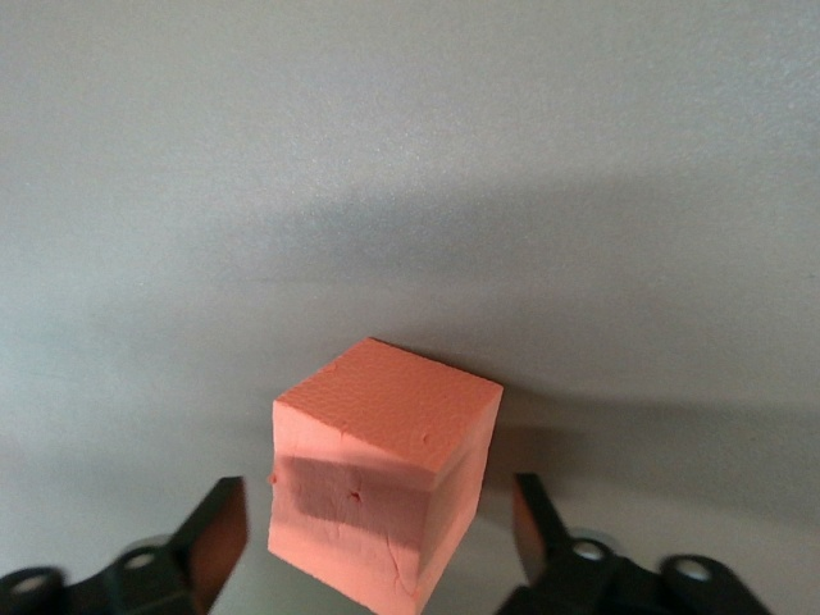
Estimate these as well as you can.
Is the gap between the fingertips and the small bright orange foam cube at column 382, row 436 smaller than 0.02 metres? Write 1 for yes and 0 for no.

0

